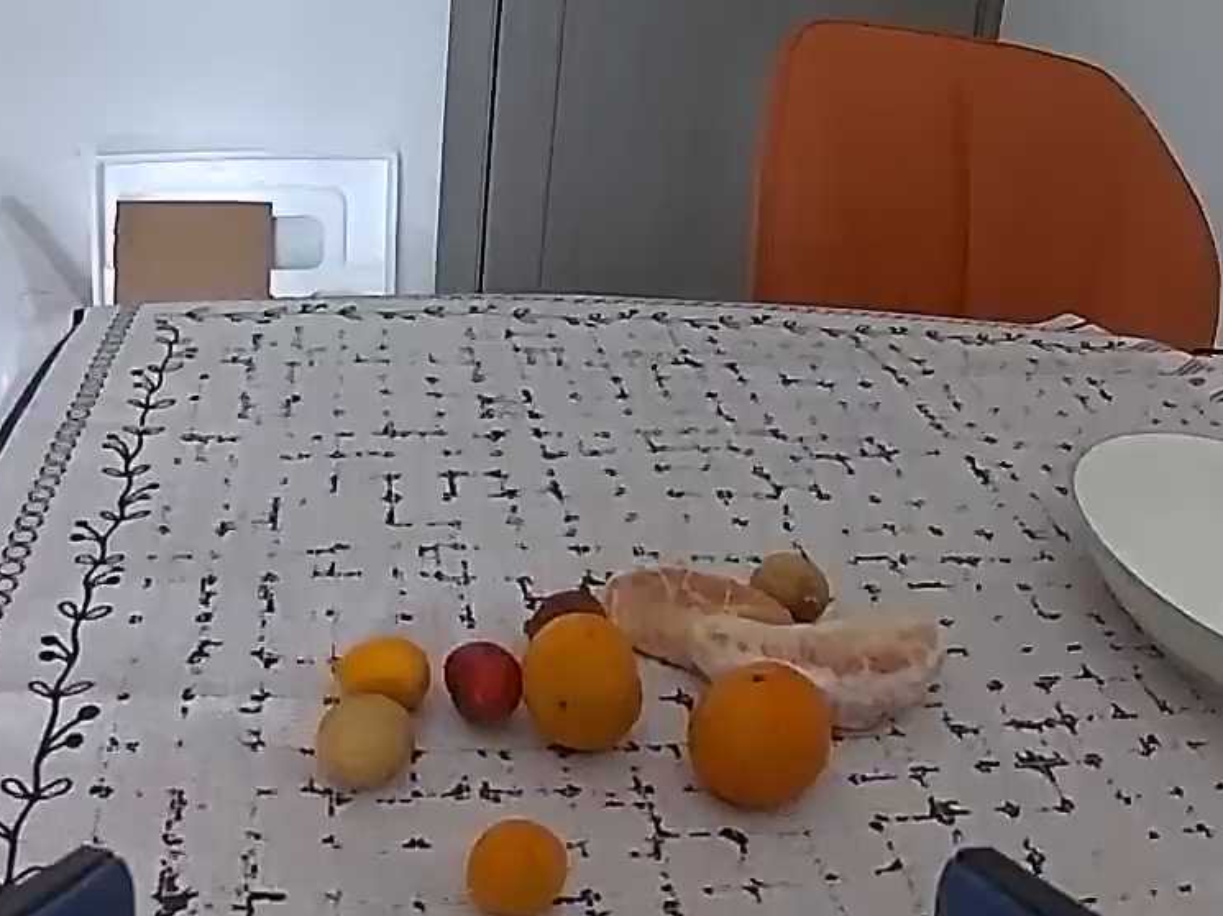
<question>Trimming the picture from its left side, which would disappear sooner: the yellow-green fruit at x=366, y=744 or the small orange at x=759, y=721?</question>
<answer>The yellow-green fruit.</answer>
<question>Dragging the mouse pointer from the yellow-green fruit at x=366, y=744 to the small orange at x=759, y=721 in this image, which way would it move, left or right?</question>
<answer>Right.</answer>
